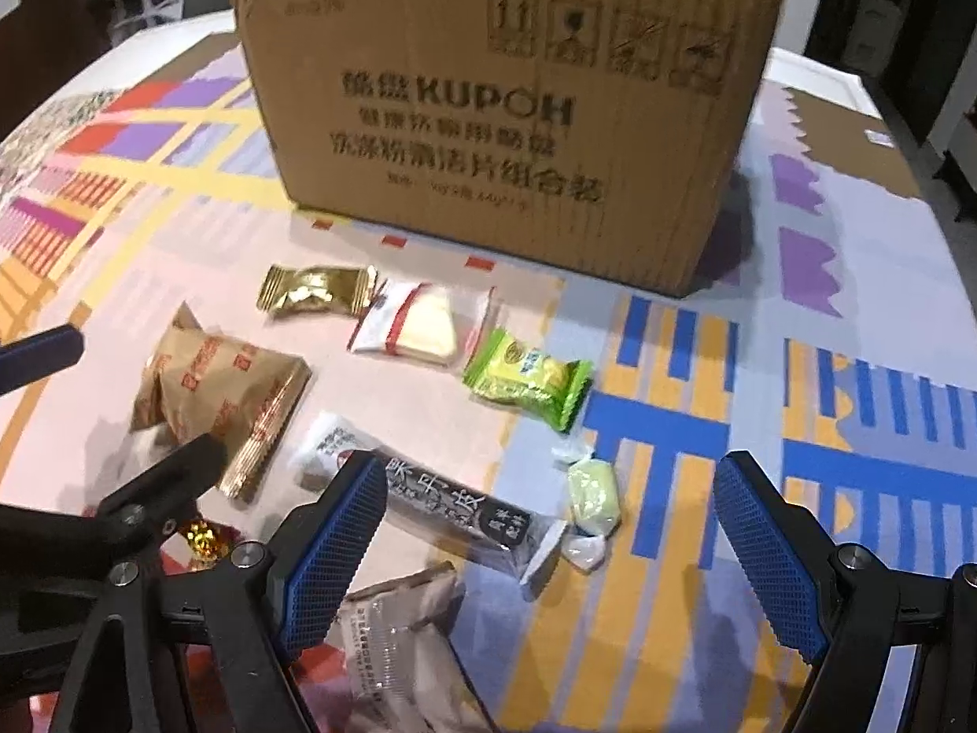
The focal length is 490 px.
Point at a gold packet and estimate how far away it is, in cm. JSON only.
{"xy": [319, 290], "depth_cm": 21.4}
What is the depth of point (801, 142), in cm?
34.3
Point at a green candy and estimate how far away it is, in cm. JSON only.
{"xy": [528, 377], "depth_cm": 18.8}
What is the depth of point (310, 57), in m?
0.169
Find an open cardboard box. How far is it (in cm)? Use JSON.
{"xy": [512, 93], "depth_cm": 16.5}
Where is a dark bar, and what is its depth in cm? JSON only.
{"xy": [449, 510], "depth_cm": 15.1}
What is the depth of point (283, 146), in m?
0.217
